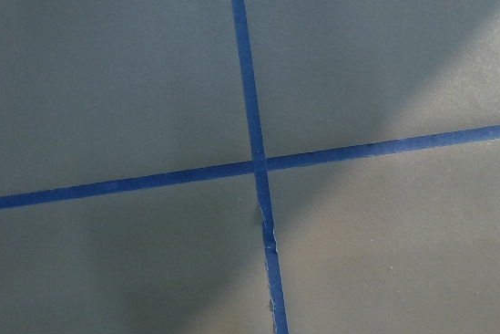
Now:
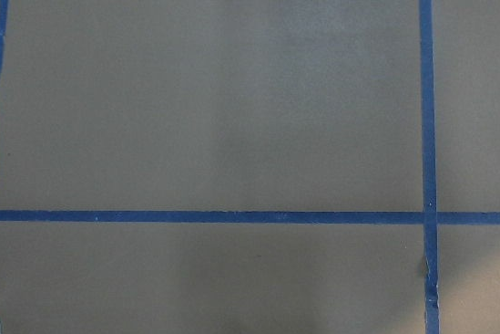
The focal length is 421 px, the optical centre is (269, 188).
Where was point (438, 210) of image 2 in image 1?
[266, 156]
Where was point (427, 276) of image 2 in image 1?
[263, 224]
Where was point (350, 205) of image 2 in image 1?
[179, 164]
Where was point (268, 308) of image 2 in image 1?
[110, 282]
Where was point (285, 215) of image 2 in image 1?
[115, 184]
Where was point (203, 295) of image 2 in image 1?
[41, 280]
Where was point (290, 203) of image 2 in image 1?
[118, 170]
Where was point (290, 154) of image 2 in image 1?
[111, 120]
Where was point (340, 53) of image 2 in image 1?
[148, 5]
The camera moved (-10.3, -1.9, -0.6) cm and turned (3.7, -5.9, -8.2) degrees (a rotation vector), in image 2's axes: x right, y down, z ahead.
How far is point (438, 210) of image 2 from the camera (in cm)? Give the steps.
Same point in image 1: (266, 156)
Lens distortion: small
Without the rotation = (266, 156) rotated by (-3.7, 5.9, 8.2) degrees = (312, 186)
Shift in x = 312 − 438 = -126 px
Pixels from centre = 312 − 269 = 43 px
Depth = (focal length × move right − pixels from centre × move ahead) ÷ shift = (421 × (-10.3) − 43 × (-0.6)) ÷ (-126) = (-4336.3 − (-25.8)) ÷ (-126) = -4310.5 ÷ (-126) = 34.2 cm
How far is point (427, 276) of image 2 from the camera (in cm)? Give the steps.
Same point in image 1: (263, 224)
Lens distortion: small
Without the rotation = (263, 224) rotated by (-3.7, 5.9, 8.2) degrees = (299, 254)
Shift in x = 299 − 427 = -128 px
Pixels from centre = 299 − 269 = 30 px
Depth = (focal length × move right − pixels from centre × move ahead) ÷ shift = (421 × (-10.3) − 30 × (-0.6)) ÷ (-128) = (-4336.3 − (-18)) ÷ (-128) = -4318.3 ÷ (-128) = 33.7 cm
